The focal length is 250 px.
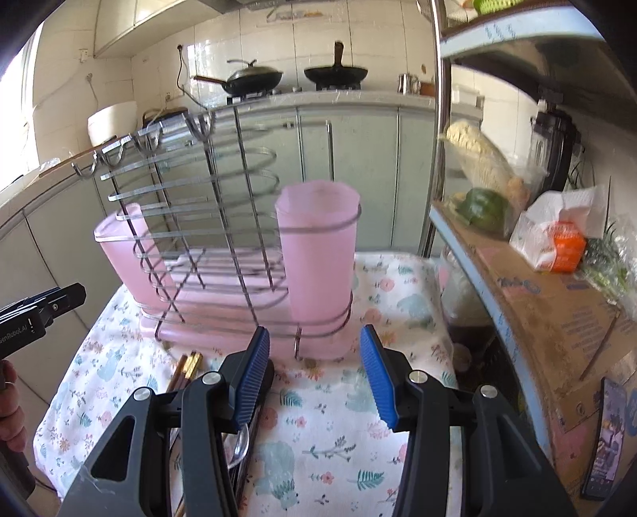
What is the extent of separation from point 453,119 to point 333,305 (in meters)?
1.025

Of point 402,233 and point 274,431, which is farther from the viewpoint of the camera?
point 402,233

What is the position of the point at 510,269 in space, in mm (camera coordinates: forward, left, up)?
(300, -307, 2)

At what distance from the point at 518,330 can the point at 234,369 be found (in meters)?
0.312

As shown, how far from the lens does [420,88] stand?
907 mm

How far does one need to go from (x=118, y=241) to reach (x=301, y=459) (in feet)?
0.884

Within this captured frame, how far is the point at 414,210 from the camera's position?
1.051 m

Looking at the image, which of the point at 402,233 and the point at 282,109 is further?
the point at 402,233

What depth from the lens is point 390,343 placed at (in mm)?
250

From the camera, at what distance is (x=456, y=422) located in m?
0.061

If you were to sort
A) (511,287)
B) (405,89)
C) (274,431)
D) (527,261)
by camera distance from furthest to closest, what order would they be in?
(405,89), (527,261), (511,287), (274,431)

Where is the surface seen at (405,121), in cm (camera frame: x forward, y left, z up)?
(80.7, -35.6, 59.9)

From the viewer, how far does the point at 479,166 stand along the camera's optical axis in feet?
1.230

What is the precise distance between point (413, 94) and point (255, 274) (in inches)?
49.22

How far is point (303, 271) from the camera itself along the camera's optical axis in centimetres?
18.3

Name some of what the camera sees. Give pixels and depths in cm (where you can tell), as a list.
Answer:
- metal spoon [239,442]: 17.4 cm
- wire utensil rack [199,223]

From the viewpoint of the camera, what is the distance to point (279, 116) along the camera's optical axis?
840 millimetres

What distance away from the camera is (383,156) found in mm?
912
